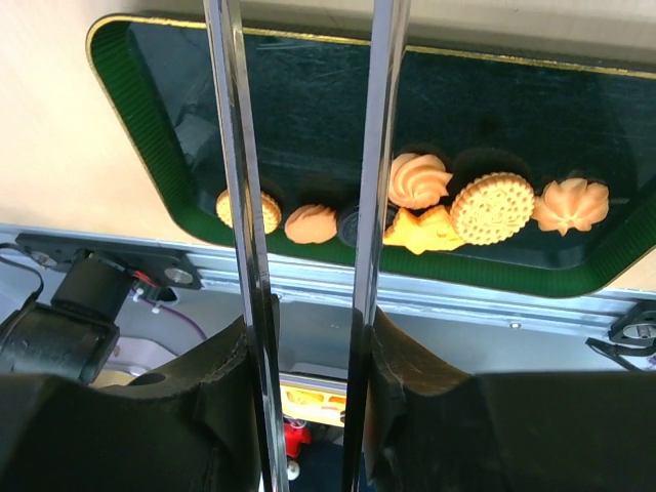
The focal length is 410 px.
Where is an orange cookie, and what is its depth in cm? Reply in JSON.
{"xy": [493, 207], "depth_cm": 23.3}
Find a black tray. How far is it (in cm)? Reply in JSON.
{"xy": [568, 118], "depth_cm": 19.6}
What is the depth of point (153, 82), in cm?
22.4
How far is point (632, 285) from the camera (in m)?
0.31
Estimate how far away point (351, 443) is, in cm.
10.6
